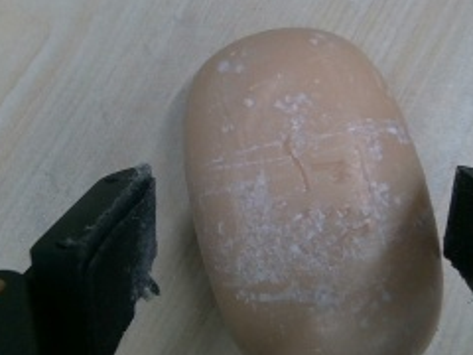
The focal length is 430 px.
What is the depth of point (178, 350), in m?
0.118
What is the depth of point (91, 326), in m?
0.066
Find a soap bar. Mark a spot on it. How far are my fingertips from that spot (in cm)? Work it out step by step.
Where the fingertips would meet: pixel (300, 194), depth ≈ 11.4 cm
Soap bar: pixel (308, 196), depth ≈ 9.8 cm
Forward = object depth - fingertip depth = 9.8 - 11.4 = -1.6 cm
Right of the fingertips ≈ 0.1 cm
Down from the fingertips ≈ -0.1 cm
Distance = √(forward² + right² + down²) = √((-1.6)² + 0.1² + (-0.1)²) = 1.6 cm
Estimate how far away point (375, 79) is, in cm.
11.2
